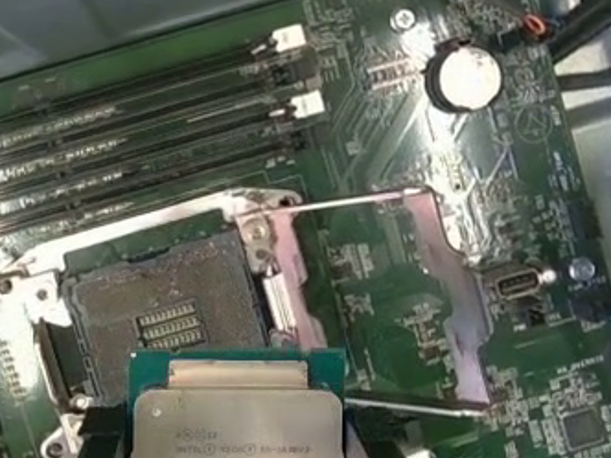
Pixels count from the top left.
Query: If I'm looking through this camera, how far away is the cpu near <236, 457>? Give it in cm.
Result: about 15 centimeters
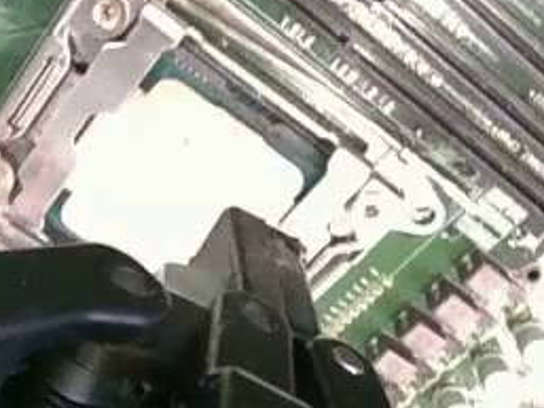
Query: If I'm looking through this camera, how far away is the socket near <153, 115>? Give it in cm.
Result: about 18 centimeters
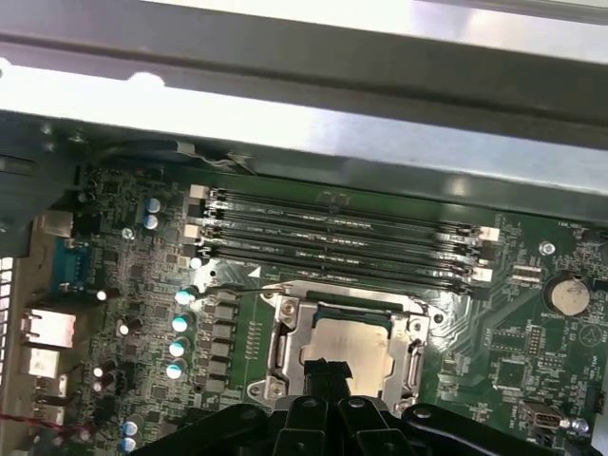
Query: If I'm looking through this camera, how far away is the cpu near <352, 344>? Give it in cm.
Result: about 20 centimeters
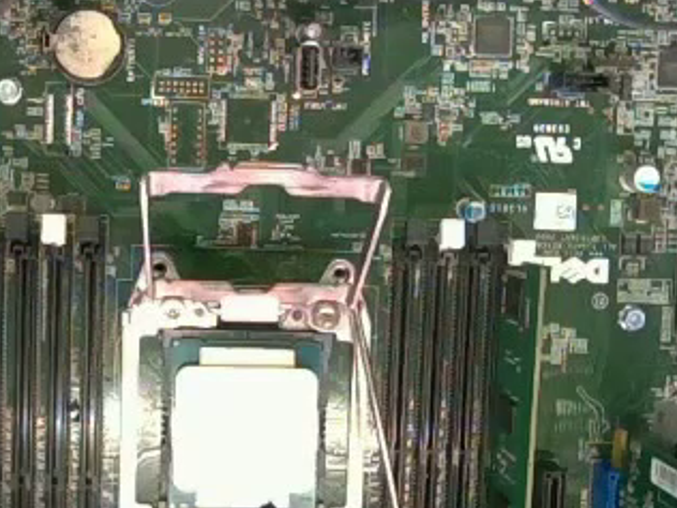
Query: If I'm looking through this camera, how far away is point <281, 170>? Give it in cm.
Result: about 26 centimeters
